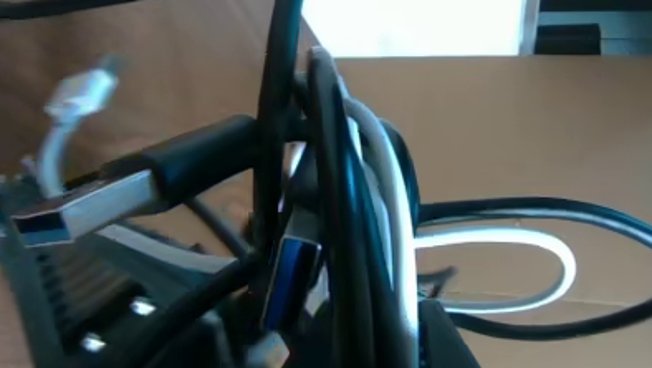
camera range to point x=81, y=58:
451 millimeters
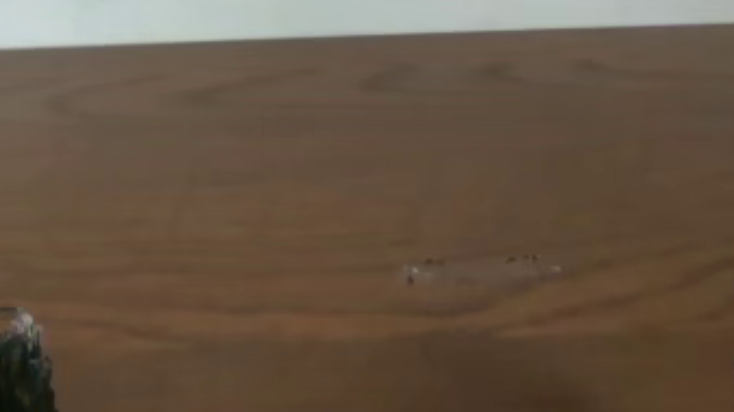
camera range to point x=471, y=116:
491 millimeters
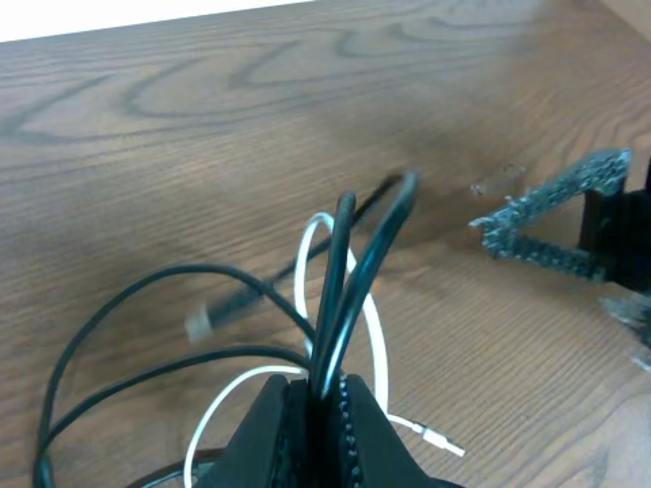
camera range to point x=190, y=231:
325 millimeters
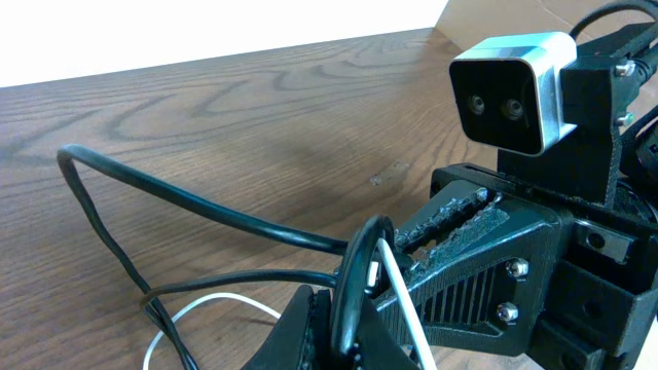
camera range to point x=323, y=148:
469 millimeters
